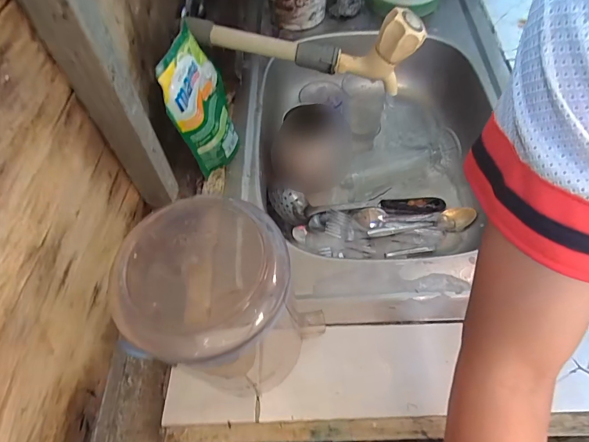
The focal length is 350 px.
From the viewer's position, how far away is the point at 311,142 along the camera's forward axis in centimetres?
63.2

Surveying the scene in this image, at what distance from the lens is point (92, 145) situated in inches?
12.38

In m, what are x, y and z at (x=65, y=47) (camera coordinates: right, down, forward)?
(-0.155, -0.117, 0.249)

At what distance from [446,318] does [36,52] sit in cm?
43.5

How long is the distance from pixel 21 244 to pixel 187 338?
131mm

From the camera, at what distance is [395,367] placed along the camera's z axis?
1.204 ft

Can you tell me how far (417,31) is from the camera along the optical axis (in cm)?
39.9

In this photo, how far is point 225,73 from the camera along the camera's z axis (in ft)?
1.813

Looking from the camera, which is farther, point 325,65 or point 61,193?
point 325,65

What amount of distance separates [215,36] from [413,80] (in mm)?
432

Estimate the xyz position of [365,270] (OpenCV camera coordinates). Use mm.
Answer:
(89, 62, 426)

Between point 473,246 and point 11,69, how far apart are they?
55.9cm

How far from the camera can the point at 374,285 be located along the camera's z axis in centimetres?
41.9

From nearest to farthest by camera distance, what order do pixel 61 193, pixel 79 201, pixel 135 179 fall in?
pixel 61 193 < pixel 79 201 < pixel 135 179

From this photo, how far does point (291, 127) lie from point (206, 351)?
0.459m

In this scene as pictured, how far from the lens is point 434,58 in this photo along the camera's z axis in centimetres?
70.4

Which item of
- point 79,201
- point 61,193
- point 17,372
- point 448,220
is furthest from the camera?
point 448,220

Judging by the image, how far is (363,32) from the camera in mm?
686

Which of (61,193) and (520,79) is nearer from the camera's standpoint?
(520,79)

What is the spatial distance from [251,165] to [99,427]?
1.147 feet

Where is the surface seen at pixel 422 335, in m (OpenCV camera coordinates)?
(0.144, 0.128, 0.381)

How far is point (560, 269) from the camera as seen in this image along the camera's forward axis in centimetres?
18.3

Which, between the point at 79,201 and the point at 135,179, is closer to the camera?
the point at 79,201
